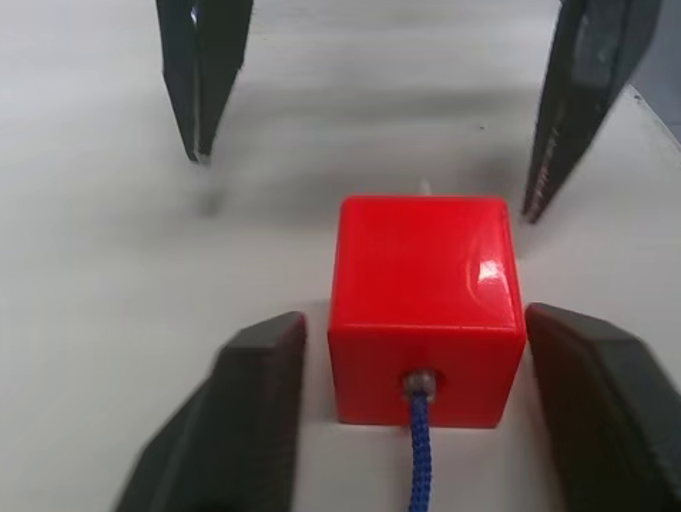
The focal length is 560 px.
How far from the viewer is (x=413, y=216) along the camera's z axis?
0.315 feet

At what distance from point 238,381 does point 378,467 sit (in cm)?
3.5

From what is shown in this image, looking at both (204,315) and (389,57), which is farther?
(389,57)

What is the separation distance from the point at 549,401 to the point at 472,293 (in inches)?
0.95

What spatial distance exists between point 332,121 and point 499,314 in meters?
0.099

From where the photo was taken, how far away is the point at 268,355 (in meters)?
0.080

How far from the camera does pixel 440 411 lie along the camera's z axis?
0.094 meters

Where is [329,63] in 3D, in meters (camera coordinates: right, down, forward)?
(-0.003, -0.064, 0.188)

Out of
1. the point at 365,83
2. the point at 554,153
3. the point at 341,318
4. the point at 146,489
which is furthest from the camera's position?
the point at 365,83

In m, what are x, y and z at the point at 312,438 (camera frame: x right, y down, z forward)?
(-0.005, 0.032, 0.099)

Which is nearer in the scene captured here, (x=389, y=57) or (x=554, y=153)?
(x=554, y=153)

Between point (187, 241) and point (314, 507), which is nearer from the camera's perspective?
point (314, 507)

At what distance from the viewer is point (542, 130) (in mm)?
112

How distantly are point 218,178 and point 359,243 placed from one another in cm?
6.8

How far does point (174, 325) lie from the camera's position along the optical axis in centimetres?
11.7

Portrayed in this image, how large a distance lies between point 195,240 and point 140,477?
0.245ft

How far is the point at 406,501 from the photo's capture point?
0.298 ft

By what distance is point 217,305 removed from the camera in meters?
0.120

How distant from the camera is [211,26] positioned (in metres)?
0.122

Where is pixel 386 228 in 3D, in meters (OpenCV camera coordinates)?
(0.008, -0.005, 0.094)

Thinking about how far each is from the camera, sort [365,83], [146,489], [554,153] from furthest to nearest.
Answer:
1. [365,83]
2. [554,153]
3. [146,489]

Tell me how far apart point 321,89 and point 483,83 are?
2.01 inches

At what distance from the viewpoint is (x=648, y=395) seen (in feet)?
0.215
